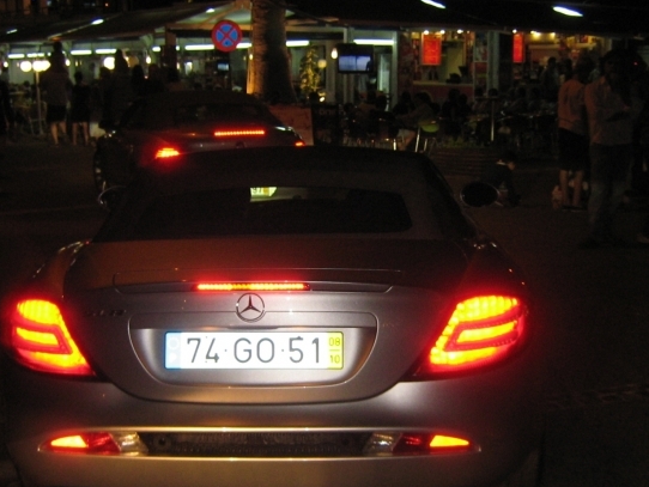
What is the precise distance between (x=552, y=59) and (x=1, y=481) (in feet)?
88.9

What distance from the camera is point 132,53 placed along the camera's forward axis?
33995 mm

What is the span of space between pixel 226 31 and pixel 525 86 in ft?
29.0

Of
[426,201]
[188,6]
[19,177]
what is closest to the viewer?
[426,201]

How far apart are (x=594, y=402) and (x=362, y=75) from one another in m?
23.3

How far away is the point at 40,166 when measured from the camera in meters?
23.1

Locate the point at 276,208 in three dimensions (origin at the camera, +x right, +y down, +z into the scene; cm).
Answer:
(-22, -16, 539)

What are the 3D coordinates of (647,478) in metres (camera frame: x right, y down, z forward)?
(1.40, 1.02, 5.21)

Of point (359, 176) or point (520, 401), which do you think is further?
point (359, 176)

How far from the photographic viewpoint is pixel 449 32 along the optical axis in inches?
1200

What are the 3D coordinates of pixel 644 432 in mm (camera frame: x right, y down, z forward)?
(1576, 931, 5900)

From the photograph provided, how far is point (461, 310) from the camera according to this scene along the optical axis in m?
4.06

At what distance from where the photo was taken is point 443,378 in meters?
3.96

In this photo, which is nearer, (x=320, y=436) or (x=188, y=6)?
(x=320, y=436)

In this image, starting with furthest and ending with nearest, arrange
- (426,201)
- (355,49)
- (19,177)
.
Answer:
(355,49)
(19,177)
(426,201)

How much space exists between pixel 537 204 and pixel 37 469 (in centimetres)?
1270

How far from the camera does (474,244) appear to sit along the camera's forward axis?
4826mm

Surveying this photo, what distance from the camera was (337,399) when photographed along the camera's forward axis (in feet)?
12.8

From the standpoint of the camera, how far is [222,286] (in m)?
3.96

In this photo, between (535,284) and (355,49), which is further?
(355,49)

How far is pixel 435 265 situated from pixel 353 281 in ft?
1.37

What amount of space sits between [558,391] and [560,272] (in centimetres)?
403

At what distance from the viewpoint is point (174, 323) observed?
3942 millimetres
